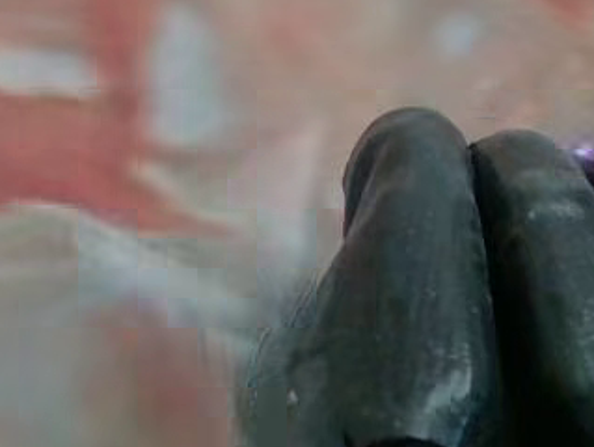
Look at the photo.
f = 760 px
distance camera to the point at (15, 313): 18.2 cm
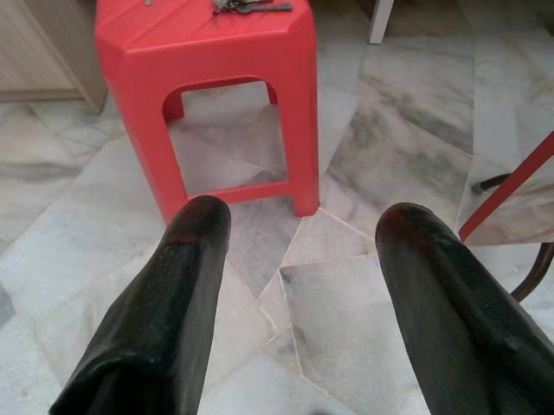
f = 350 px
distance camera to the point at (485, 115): 91.9 cm
